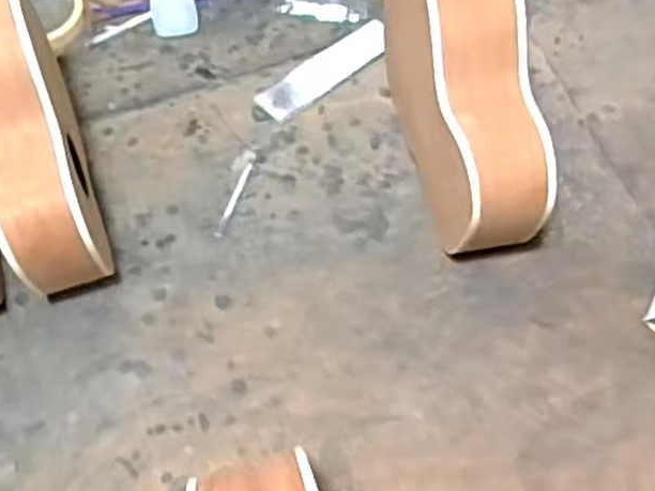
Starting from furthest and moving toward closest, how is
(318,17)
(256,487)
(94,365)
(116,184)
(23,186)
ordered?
(318,17) → (116,184) → (94,365) → (23,186) → (256,487)

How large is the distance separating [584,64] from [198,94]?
0.37 m

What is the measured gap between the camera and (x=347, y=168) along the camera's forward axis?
698mm

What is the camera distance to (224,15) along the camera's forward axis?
78.5cm

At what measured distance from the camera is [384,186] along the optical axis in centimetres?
68.9

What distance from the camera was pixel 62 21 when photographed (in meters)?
0.79

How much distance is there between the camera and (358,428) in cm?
59.2

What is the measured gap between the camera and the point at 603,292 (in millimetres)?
638

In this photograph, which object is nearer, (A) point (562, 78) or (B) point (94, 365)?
(B) point (94, 365)

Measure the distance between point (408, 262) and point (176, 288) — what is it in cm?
19.3

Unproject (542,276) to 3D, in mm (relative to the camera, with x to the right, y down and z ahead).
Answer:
(174, 25, 647)

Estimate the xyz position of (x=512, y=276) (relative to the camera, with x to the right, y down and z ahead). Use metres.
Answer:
(0.150, 0.025, 0.648)

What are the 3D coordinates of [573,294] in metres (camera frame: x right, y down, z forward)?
(0.196, 0.040, 0.639)

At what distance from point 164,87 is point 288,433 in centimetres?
35.8

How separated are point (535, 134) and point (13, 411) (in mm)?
437

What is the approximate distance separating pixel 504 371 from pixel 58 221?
35.1 cm

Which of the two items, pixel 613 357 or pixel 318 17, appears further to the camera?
pixel 318 17

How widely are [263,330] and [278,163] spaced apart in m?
0.16

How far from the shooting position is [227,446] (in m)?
0.58

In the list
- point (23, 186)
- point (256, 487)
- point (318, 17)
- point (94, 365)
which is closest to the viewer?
point (256, 487)

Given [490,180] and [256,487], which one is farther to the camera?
[490,180]

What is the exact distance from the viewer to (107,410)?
1.933ft

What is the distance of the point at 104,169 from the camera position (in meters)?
0.69
